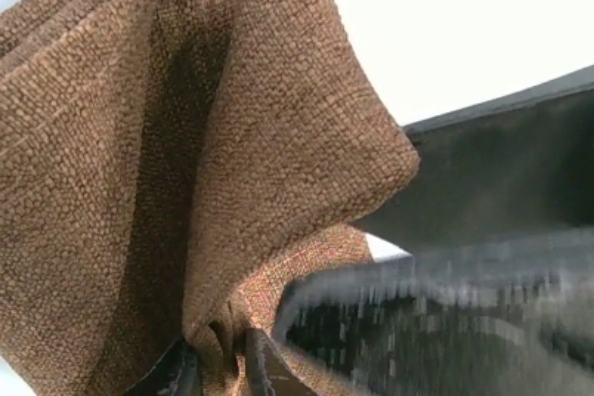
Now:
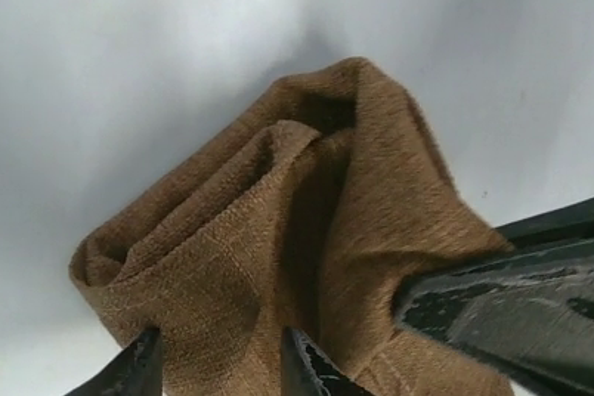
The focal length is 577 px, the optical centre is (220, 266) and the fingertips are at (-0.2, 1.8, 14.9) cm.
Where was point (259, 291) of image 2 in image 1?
[127, 192]
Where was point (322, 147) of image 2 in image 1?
[202, 4]
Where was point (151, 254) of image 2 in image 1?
out of view
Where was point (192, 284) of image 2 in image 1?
[29, 158]
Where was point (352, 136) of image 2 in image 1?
out of view
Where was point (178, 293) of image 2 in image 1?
[4, 174]
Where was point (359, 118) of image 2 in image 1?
out of view
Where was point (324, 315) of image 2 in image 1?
[199, 237]
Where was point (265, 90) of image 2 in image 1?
out of view
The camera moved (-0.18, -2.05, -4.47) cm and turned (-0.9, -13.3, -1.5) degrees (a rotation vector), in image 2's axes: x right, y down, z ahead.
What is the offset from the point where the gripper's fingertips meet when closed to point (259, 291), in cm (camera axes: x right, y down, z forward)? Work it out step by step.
Same point in image 1: (127, 192)
Lens distortion: small
Without the rotation = (127, 192) rotated by (0.9, 13.3, 1.5) degrees = (264, 183)
Parallax in y = 183 - 291 = -108 px
Pixels from centre = 183 - 266 = -83 px
Depth = (focal length * move down - pixels from centre * move ahead) / parallax = (577 * (-2.05) - (-83) * (-4.47)) / (-108) = (-1182.85 - 371.01) / (-108) = -1553.86 / (-108) = 14.4 cm
Right of the camera = (x - centre x) * depth / focal length = (259 - 220) * 14.4 / 577 = 1.0 cm
Down from the camera = (y - centre y) * depth / focal length = (291 - 266) * 14.4 / 577 = 0.6 cm
From the fingertips = (right, down, depth) - fingertips = (1.0, 0.6, 14.4) - (-0.2, 1.8, 14.9) = (1.2, -1.2, -0.5) cm
Would the fingertips close on that exact spot? maybe
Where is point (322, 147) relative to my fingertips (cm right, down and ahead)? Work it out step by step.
Same point in image 1: (202, 4)
Lens distortion: small
Without the rotation = (202, 4) rotated by (0.9, 13.3, 1.5) degrees = (345, -11)
Parallax in y = -11 - 147 = -158 px
Pixels from centre = -11 - 266 = -277 px
Depth = (focal length * move down - pixels from centre * move ahead) / parallax = (577 * (-2.05) - (-277) * (-4.47)) / (-158) = (-1182.85 - 1238.19) / (-158) = -2421.04 / (-158) = 15.3 cm
Right of the camera = (x - centre x) * depth / focal length = (322 - 220) * 15.3 / 577 = 2.7 cm
Down from the camera = (y - centre y) * depth / focal length = (147 - 266) * 15.3 / 577 = -3.2 cm
From the fingertips = (right, down, depth) - fingertips = (2.7, -3.2, 15.3) - (-0.2, 1.8, 14.9) = (2.9, -5.0, 0.4) cm
Would the fingertips close on that exact spot? no
